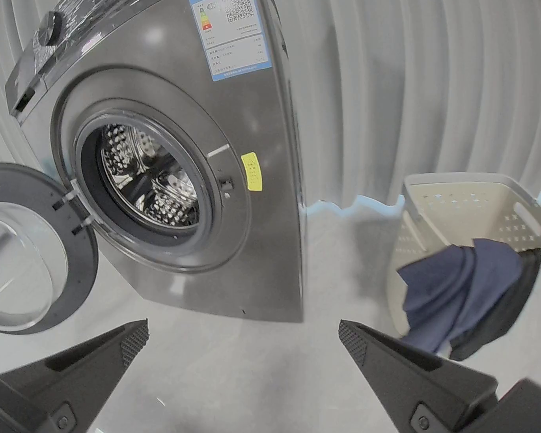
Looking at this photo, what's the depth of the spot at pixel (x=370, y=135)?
76.9 cm from the camera.
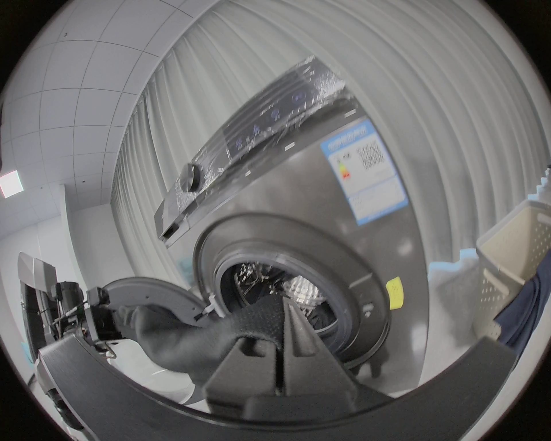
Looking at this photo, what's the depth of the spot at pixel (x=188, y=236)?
32.4 cm from the camera.
